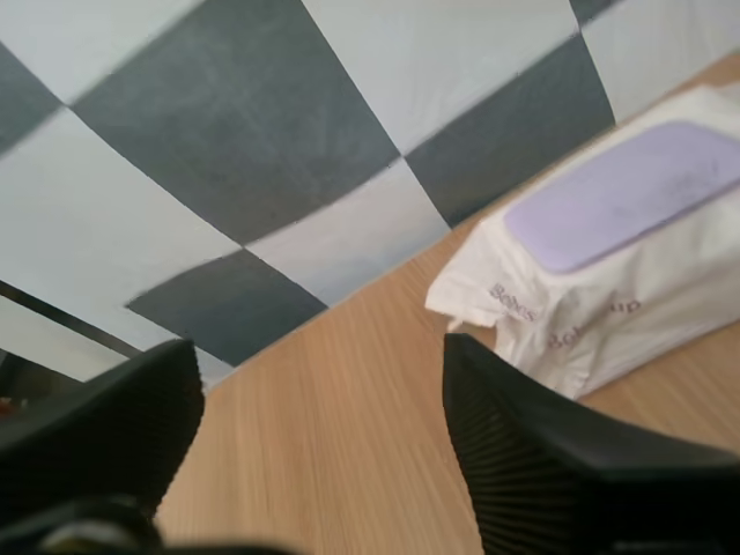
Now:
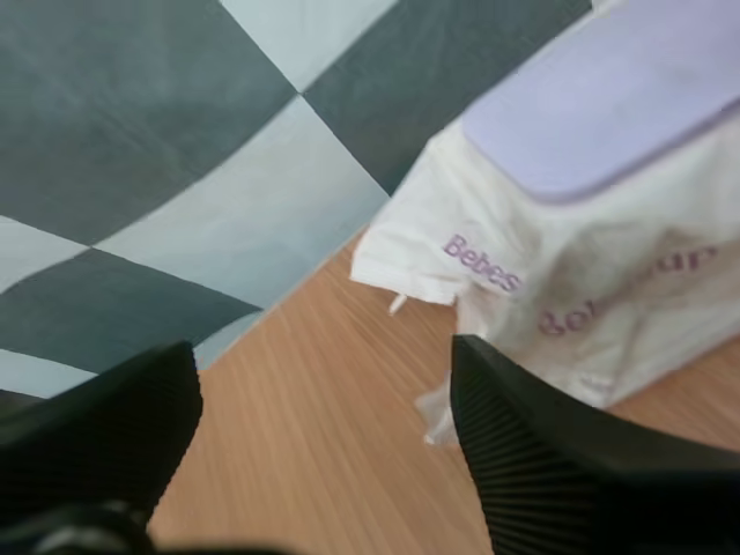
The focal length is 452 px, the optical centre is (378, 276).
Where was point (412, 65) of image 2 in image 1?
[480, 144]
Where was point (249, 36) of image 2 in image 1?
[377, 120]
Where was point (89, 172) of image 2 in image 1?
[263, 193]
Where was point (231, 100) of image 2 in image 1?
[358, 157]
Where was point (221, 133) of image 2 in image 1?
[348, 177]
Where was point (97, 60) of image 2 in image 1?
[286, 129]
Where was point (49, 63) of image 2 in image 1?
[260, 130]
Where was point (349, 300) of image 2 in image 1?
[414, 298]
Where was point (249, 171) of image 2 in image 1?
[360, 202]
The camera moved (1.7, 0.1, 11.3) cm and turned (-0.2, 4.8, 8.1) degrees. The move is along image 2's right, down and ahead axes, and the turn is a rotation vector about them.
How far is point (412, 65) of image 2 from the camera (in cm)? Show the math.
Match in image 1: (480, 144)
Lens distortion: small
Corrected for the turn = (480, 144) rotated by (0.2, -4.8, -8.1) degrees = (422, 134)
Parallax in y = 134 - 65 = 69 px
Pixels from centre = 134 - 276 = -142 px
Depth = (focal length · move down - pixels from centre · move ahead) / parallax = (452 · 0.1 - (-142) · 11.3) / 69 = (45.2 - (-1604.6)) / 69 = 1649.8 / 69 = 23.9 cm
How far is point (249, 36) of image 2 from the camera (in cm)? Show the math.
Match in image 1: (377, 120)
Lens distortion: small
Corrected for the turn = (377, 120) rotated by (0.2, -4.8, -8.1) degrees = (317, 122)
Parallax in y = 122 - 36 = 86 px
Pixels from centre = 122 - 276 = -154 px
Depth = (focal length · move down - pixels from centre · move ahead) / parallax = (452 · 0.1 - (-154) · 11.3) / 86 = (45.2 - (-1740.2)) / 86 = 1785.4 / 86 = 20.8 cm
